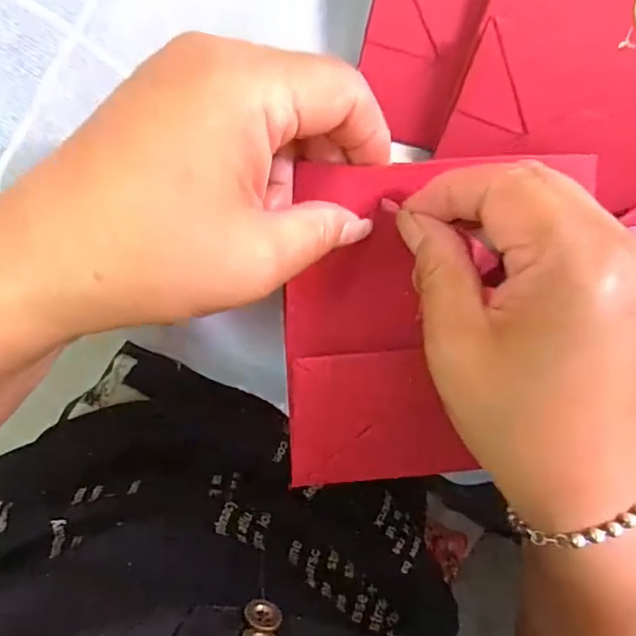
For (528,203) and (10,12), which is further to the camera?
(10,12)

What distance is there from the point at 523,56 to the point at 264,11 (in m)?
0.114

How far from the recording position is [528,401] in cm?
17.0

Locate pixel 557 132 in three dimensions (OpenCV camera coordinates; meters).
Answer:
(0.102, -0.077, 0.252)

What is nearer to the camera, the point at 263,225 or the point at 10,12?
the point at 263,225

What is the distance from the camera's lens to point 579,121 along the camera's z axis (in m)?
0.253

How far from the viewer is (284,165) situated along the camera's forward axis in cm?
21.1

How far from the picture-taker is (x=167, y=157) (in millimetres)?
151

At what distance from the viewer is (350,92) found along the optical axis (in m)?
0.177

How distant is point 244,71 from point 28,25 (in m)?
0.155

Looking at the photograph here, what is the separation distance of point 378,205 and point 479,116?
0.069 metres

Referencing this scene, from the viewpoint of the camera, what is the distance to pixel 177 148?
151 mm

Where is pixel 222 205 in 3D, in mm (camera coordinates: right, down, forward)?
(-26, -30, 159)

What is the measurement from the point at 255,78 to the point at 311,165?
6.1 centimetres

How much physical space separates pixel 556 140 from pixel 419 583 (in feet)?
1.082

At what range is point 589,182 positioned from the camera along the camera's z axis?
257 millimetres

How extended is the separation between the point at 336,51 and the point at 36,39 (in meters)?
0.130

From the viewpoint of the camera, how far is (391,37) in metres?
0.257

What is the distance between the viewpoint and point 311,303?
231 millimetres

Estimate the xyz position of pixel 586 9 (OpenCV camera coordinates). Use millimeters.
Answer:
(107, -121, 243)

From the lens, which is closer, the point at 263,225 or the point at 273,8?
the point at 263,225
